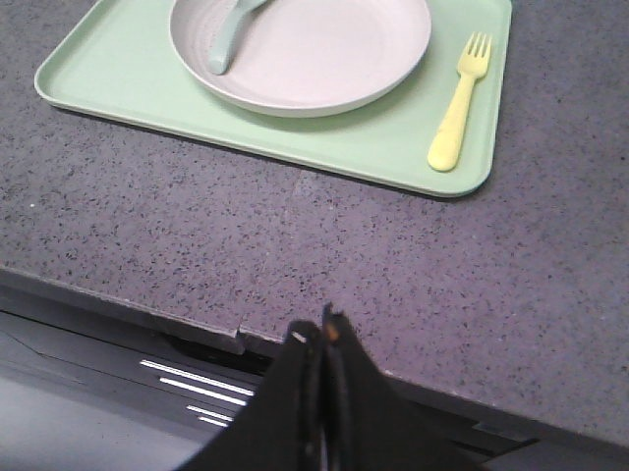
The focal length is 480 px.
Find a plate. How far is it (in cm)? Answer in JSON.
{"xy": [313, 58], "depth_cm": 43.1}
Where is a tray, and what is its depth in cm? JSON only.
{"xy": [114, 69], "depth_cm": 42.4}
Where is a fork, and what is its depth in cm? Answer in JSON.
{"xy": [444, 149], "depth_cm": 36.7}
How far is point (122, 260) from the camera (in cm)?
32.6
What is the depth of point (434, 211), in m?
0.349
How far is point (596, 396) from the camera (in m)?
0.281
